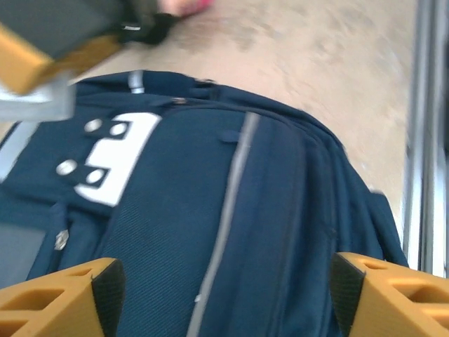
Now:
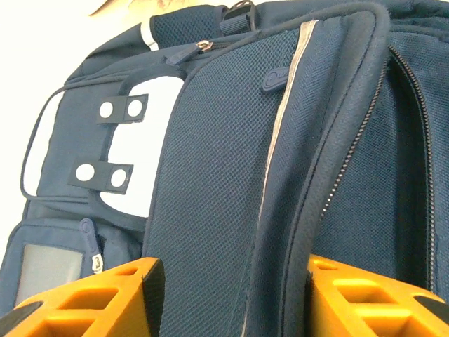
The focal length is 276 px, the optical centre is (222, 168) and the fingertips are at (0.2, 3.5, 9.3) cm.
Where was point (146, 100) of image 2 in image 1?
[130, 125]
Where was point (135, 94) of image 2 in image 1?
[120, 120]
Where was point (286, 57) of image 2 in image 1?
[237, 126]
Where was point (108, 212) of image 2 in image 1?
[80, 200]
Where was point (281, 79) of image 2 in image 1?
[234, 138]
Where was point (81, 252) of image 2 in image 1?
[45, 230]
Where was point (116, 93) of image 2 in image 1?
[106, 115]
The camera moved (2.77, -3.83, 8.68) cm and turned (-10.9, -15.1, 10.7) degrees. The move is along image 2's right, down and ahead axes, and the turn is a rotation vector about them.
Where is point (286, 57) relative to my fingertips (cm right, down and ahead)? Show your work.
In image 1: (237, 126)
Lens distortion: too large to triangulate
Depth by eye ≈ 12.5 cm
Right of the camera = (x - centre x) × depth / focal length = (286 - 222) × 12.5 / 276 = 2.9 cm
Down from the camera = (y - centre y) × depth / focal length = (57 - 168) × 12.5 / 276 = -5.0 cm
Offset = (right, down, depth) - fingertips = (2.9, -5.0, 12.5) - (0.2, 3.5, 9.3) = (2.7, -8.5, 3.2) cm
Between the fingers? no
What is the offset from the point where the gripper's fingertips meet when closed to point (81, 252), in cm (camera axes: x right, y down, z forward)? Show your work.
In image 1: (45, 230)
Lens distortion: small
Without the rotation = (45, 230) rotated by (10.9, 15.1, -10.7) degrees = (145, 194)
Parallax in x = 145 - 81 = 64 px
Pixels from centre = 145 - 222 = -77 px
Depth = (focal length × move right - pixels from centre × move ahead) / parallax = (276 × 2.77 - (-77) × 8.68) / 64 = (764.52 - (-668.36)) / 64 = 1432.88 / 64 = 22.4 cm
Right of the camera = (x - centre x) × depth / focal length = (81 - 222) × 22.4 / 276 = -11.4 cm
Down from the camera = (y - centre y) × depth / focal length = (252 - 168) × 22.4 / 276 = 6.8 cm
Offset = (right, down, depth) - fingertips = (-11.4, 6.8, 22.4) - (0.2, 3.5, 9.3) = (-11.6, 3.3, 13.1) cm
Between the fingers? no
